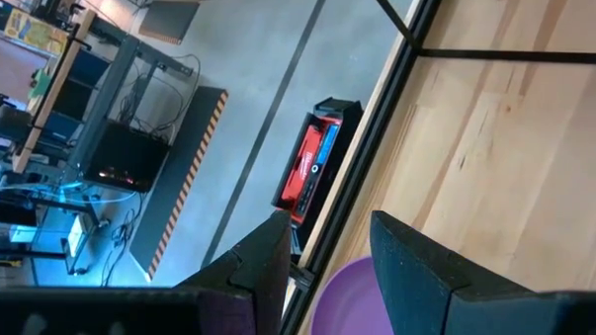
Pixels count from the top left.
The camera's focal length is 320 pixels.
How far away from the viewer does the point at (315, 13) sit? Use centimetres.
Maybe 206.4 cm.

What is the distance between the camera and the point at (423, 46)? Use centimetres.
It's about 42.7 cm away.

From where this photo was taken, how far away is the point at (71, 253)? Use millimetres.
Depth: 3380 mm.

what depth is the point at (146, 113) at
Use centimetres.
Depth: 304.0 cm.

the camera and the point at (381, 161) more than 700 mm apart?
No.

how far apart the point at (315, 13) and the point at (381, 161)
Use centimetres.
191.9 cm

